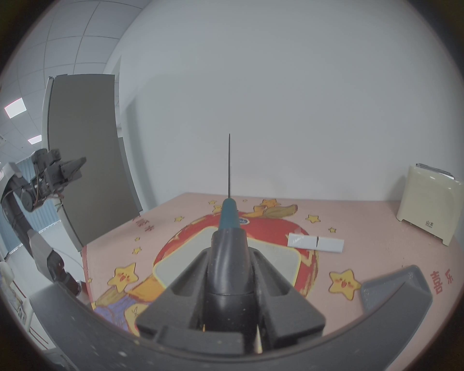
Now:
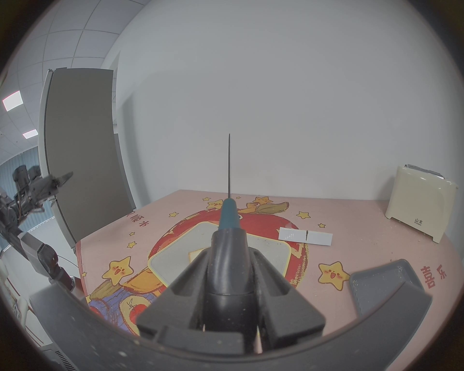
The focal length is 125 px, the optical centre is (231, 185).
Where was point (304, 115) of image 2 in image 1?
[311, 113]
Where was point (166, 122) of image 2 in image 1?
[169, 125]
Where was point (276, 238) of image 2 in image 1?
[285, 244]
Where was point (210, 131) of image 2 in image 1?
[215, 133]
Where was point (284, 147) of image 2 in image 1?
[291, 147]
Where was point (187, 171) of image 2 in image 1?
[192, 174]
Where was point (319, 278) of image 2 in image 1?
[329, 287]
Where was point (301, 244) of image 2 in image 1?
[311, 251]
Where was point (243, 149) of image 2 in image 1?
[249, 151]
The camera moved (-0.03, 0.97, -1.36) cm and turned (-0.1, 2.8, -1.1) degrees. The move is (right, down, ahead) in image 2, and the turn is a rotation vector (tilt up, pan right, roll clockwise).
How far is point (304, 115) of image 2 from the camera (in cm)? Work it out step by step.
Match in image 1: (311, 113)
Lens distortion: too large to triangulate
Depth by eye: about 36.0 cm
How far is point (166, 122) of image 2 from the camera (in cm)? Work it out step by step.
Match in image 1: (169, 125)
Lens distortion: too large to triangulate
Depth by eye: about 63.2 cm
